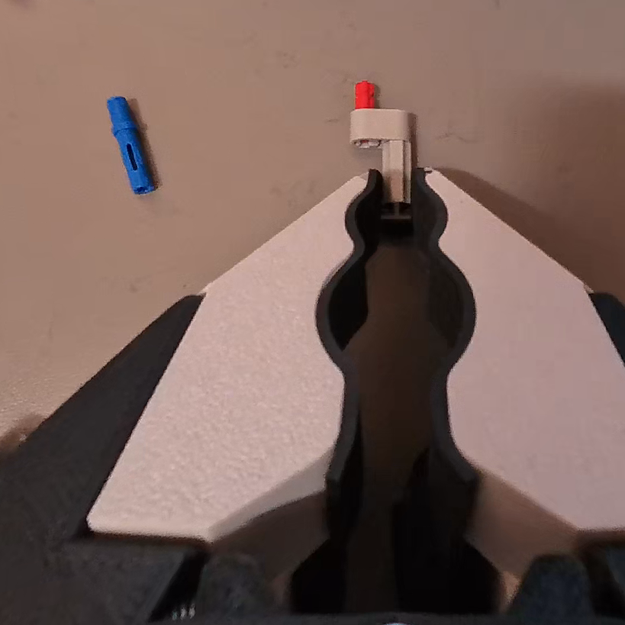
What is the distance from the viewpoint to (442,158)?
0.153 meters

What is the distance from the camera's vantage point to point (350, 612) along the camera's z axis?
142 mm

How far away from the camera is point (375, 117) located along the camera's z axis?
0.477ft

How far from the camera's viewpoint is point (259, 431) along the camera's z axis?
0.253 ft

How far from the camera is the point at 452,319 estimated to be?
4.04 inches

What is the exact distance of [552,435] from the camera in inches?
2.82

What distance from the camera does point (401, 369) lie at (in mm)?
147

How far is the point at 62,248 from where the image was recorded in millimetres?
152
